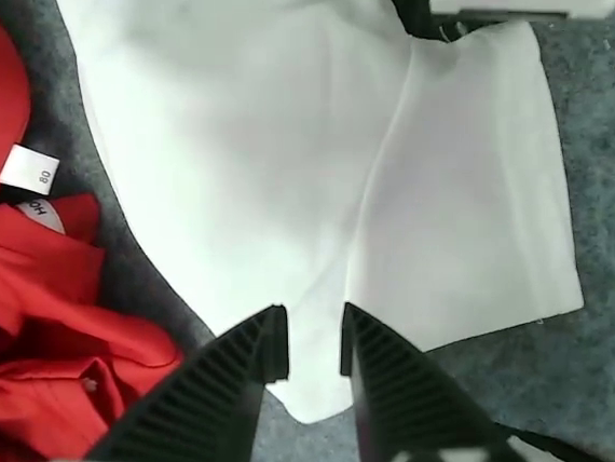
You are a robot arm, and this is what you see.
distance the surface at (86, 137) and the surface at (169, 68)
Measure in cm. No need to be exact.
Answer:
Around 4 cm
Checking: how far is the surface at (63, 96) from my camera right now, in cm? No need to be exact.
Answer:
Around 19 cm
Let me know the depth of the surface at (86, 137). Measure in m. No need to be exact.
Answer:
Around 0.20 m
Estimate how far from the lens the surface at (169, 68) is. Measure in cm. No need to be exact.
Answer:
Around 19 cm
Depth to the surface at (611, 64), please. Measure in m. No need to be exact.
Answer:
Around 0.17 m
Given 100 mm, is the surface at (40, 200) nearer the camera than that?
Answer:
Nope
